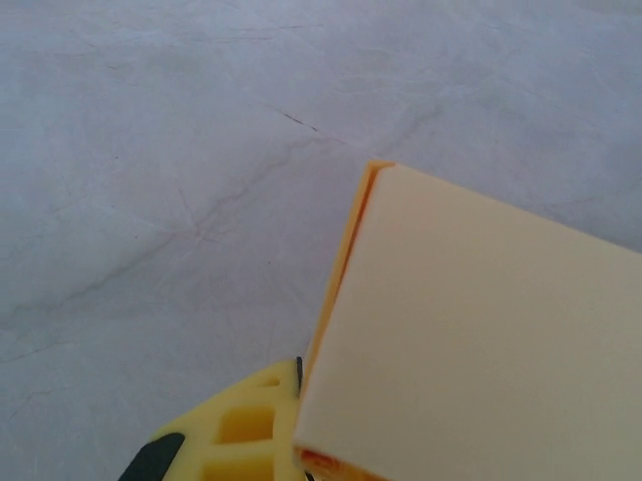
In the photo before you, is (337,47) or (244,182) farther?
(337,47)

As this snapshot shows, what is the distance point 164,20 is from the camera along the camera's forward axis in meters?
0.20

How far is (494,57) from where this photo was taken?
200mm

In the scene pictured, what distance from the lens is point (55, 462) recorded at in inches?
4.98

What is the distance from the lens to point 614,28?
0.695 ft

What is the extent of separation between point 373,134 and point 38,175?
14.5cm

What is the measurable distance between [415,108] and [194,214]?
0.11 m

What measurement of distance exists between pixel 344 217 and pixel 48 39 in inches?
6.72

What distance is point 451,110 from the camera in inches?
7.33

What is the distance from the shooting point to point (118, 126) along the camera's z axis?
6.87 inches

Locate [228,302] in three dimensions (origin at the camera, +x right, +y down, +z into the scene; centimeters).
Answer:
(-3.3, 2.3, 14.8)

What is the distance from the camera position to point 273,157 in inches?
6.78

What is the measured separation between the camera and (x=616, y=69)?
0.20 meters

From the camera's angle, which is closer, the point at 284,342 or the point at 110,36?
the point at 284,342

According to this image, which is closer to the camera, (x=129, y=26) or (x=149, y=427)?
(x=149, y=427)

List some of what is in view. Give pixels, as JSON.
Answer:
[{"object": "paper box", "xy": [482, 332]}]

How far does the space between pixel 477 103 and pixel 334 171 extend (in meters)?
0.08

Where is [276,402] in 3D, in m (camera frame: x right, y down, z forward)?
(-0.007, 0.030, 0.073)
